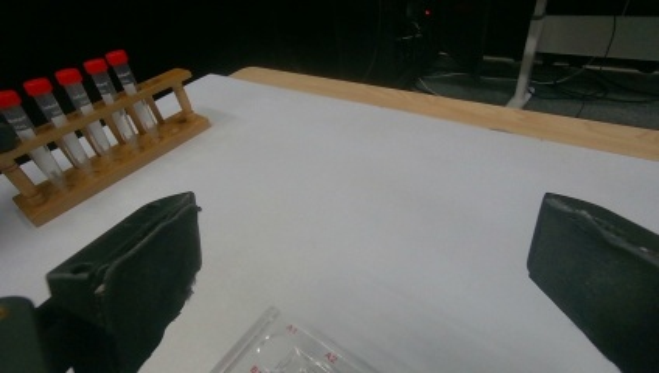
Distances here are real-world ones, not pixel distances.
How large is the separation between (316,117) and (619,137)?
0.363 meters

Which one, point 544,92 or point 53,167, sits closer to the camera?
point 53,167

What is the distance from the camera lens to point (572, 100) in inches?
61.67

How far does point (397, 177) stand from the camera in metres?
0.350

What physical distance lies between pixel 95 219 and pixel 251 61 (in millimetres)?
1403

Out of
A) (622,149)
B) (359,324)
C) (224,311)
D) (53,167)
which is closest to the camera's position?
(359,324)

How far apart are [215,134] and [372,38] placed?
4.132 feet

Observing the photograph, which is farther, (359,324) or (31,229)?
(31,229)

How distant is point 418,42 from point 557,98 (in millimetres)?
744

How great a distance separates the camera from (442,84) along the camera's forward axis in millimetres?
1896

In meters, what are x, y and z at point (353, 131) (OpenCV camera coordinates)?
(0.031, -0.070, 0.433)

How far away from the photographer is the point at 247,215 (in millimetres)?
339

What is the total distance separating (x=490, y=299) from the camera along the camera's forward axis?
0.771 feet

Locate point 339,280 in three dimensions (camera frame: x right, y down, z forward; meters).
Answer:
(0.008, 0.074, 0.264)

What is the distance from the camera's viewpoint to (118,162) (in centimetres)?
42.6

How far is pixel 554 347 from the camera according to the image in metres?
0.206

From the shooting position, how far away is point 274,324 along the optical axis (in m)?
0.167
